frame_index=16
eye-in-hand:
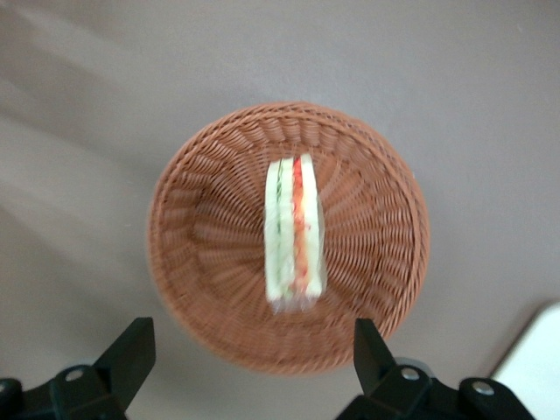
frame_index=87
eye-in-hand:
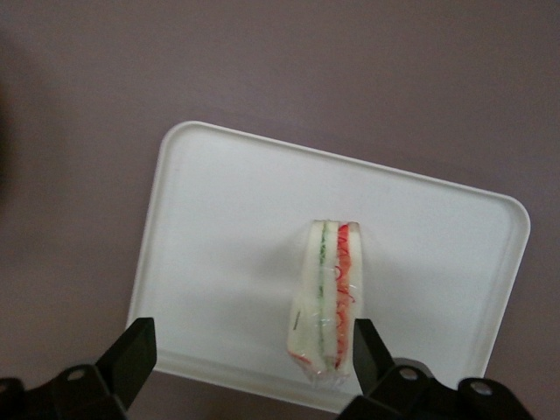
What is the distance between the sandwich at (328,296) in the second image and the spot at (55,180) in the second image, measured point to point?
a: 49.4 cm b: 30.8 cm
b
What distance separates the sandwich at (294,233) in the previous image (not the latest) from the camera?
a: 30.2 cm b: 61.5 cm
a
